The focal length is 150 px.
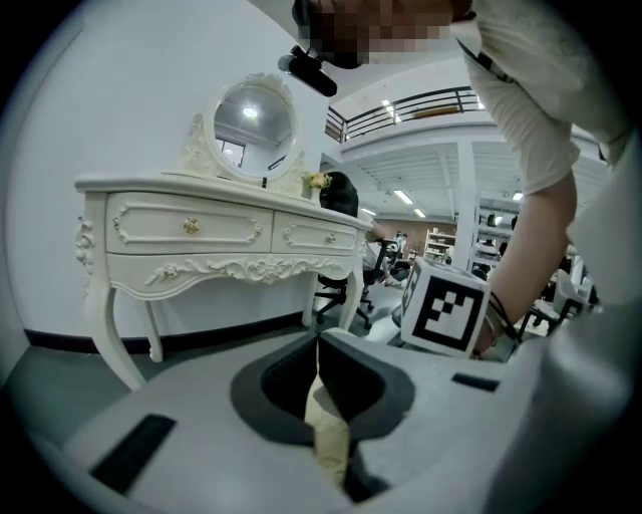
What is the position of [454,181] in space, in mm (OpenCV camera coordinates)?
(3444, -1951, 2892)

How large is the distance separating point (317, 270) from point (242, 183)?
1.781 feet

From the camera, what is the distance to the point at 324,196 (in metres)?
1.03

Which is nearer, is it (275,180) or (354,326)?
(275,180)

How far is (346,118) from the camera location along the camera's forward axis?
3.05 m

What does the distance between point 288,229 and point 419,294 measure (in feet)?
1.26

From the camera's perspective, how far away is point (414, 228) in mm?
5450

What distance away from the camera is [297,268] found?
1.579 feet

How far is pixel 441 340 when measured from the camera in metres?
0.09

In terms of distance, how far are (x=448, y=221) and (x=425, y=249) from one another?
1.56 meters

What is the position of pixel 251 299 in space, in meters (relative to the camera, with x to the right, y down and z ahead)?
(-0.412, 0.253, 0.828)

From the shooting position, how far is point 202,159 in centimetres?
48.6

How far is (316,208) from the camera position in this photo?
1.511ft

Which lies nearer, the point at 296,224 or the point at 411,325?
the point at 411,325

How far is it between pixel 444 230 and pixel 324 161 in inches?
209.82

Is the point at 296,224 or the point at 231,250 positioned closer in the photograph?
the point at 231,250

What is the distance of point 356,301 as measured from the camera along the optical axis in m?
0.75

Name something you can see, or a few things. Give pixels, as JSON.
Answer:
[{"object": "round mirror", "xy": [255, 118]}]
